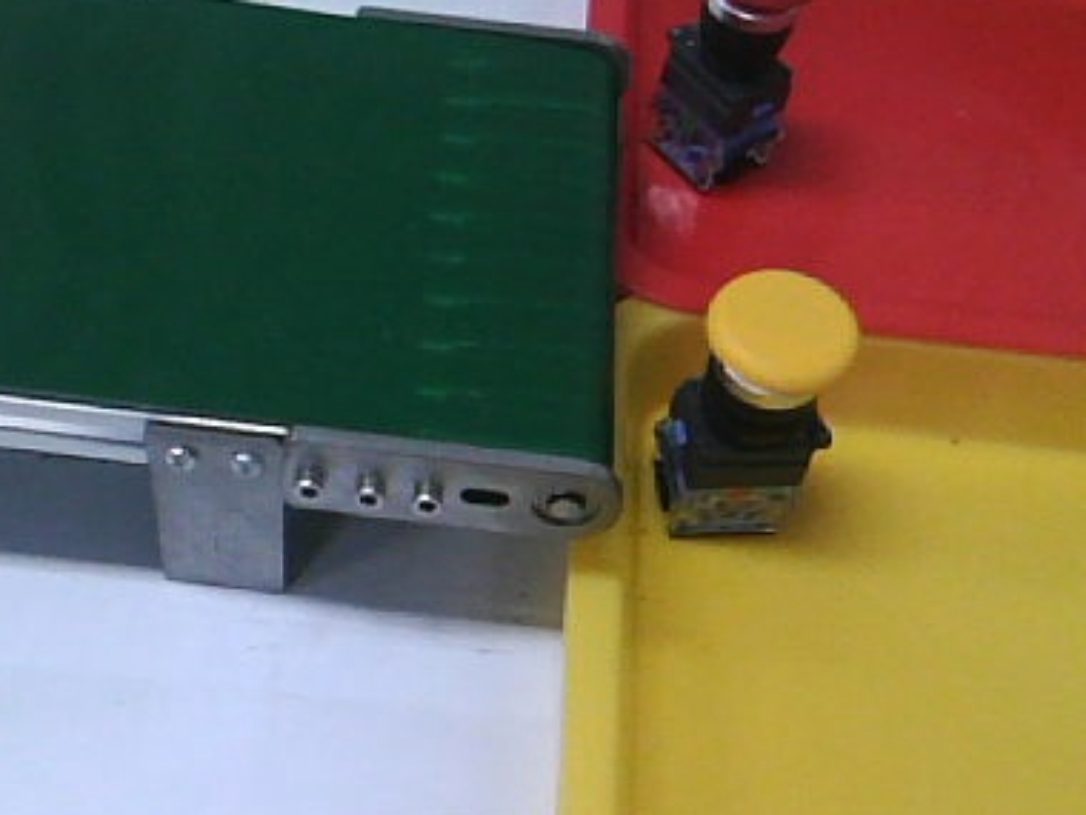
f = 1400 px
- Would cropping away the right half of this picture keep the part of the red plastic tray seen at x=1041, y=158 in view?
- No.
- If you stood in front of the camera facing into its lens, which hand would be on the side of the red plastic tray seen at x=1041, y=158: left or right?
- Left.
- Which border of the image, left or right, is farther from the yellow button seen at x=781, y=330?
- Left.
